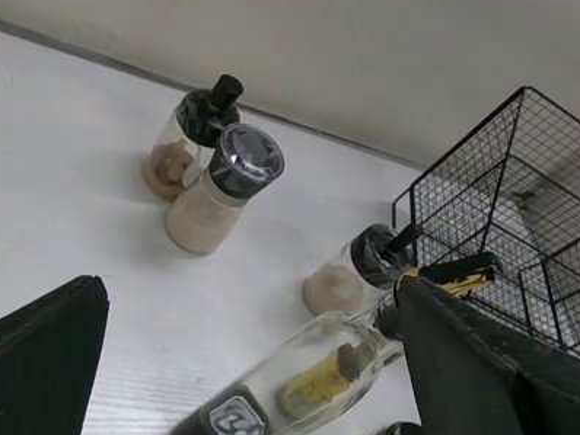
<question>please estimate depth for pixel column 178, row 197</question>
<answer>It's 55.9 cm away.</answer>
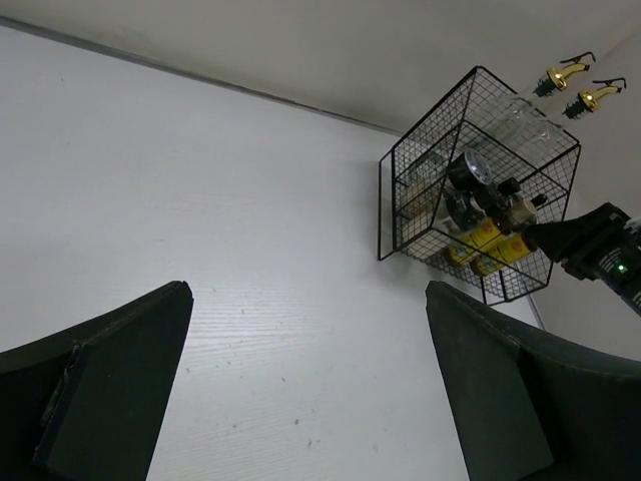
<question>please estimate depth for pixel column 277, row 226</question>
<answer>It's 53.8 cm away.</answer>
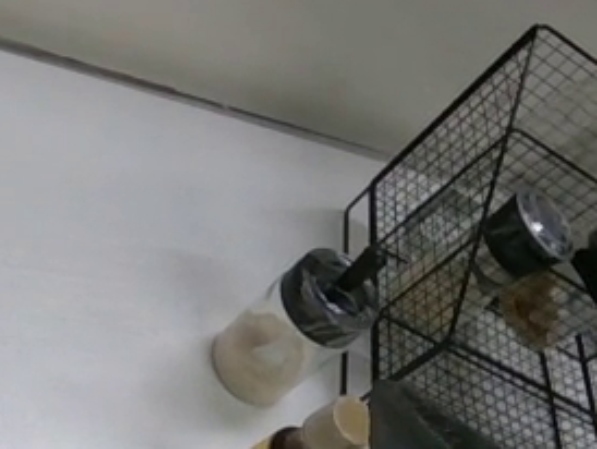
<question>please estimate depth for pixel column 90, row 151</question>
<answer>It's 64.4 cm away.</answer>
